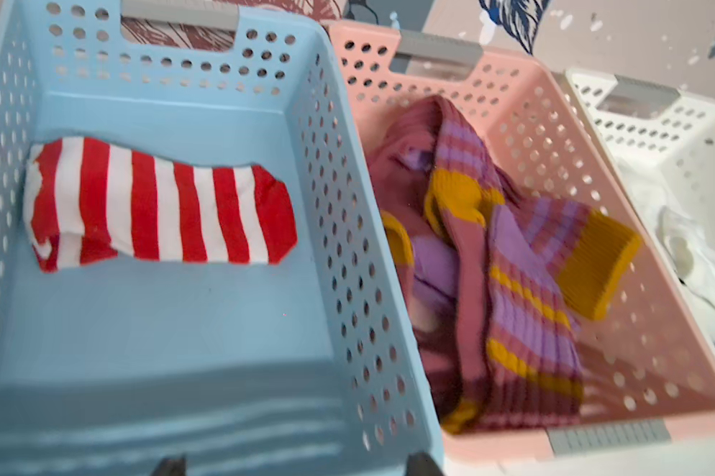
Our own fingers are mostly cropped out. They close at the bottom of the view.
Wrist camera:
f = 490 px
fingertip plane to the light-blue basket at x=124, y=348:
152 mm
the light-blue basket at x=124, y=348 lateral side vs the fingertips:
left
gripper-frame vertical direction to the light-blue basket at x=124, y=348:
down
